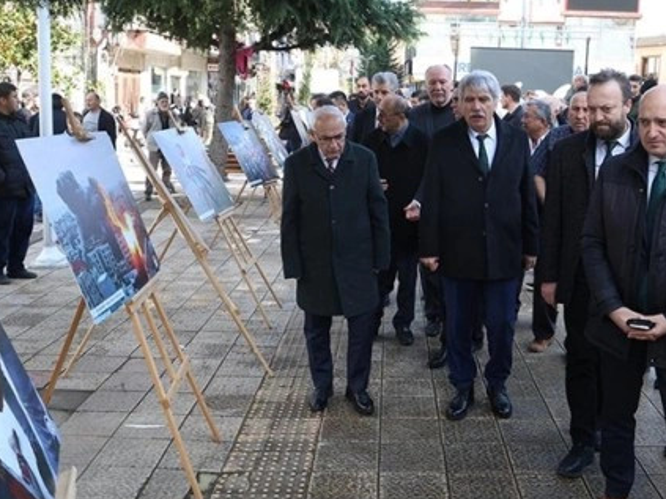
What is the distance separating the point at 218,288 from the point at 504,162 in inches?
78.5

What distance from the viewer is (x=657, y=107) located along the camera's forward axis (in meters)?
3.21

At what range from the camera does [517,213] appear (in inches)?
190

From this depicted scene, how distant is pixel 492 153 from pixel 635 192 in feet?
5.17

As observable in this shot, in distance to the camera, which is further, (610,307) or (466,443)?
(466,443)

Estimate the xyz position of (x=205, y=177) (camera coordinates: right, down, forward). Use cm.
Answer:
(-98, -56, 693)

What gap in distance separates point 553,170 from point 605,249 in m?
0.97

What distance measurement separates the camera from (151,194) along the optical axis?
52.1 feet

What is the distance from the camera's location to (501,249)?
4755mm

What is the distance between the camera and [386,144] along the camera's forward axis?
6.60 m

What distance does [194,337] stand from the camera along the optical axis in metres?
6.83

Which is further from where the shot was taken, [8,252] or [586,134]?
[8,252]

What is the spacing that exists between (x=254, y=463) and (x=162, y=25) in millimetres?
11924

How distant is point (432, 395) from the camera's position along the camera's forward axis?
5410mm

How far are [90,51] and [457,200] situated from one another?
2267cm

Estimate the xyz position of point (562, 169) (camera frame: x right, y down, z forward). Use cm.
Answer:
(113, -39, 431)

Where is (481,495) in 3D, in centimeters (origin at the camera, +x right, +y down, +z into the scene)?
(68, 112, 400)

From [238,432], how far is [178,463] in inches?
20.1

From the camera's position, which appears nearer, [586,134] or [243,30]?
[586,134]

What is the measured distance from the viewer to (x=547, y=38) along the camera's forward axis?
62.3 m

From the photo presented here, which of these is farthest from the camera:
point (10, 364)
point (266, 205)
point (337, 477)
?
point (266, 205)

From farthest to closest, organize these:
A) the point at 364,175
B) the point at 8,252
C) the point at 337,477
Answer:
the point at 8,252, the point at 364,175, the point at 337,477

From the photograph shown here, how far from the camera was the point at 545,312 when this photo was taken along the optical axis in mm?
6492
